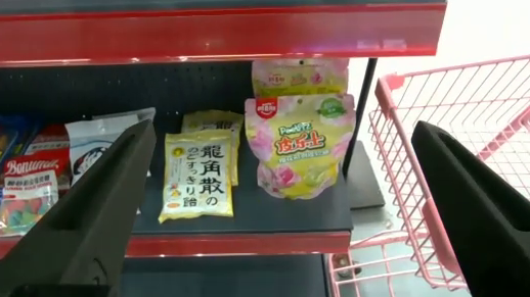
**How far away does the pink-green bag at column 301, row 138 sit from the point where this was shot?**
530 mm

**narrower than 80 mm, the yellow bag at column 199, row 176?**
no

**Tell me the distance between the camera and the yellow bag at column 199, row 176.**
626 mm

